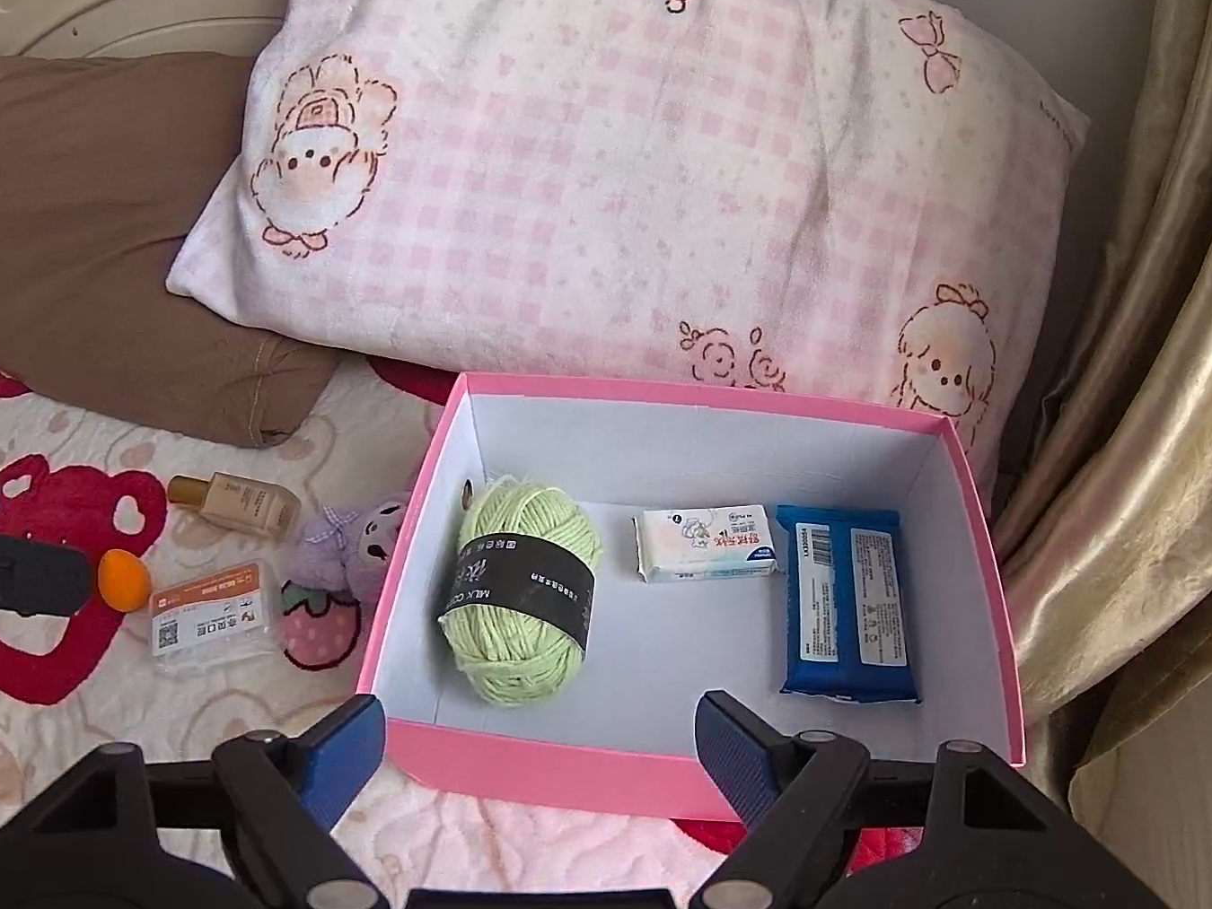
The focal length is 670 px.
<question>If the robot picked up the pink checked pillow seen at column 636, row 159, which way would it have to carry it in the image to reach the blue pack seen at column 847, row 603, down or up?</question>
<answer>Down.</answer>
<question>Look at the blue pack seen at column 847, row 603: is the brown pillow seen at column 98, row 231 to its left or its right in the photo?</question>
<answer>Left.</answer>
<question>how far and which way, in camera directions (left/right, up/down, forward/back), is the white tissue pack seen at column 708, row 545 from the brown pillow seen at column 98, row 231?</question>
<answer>49.2 cm to the right, 28.2 cm down, 6.0 cm back.</answer>
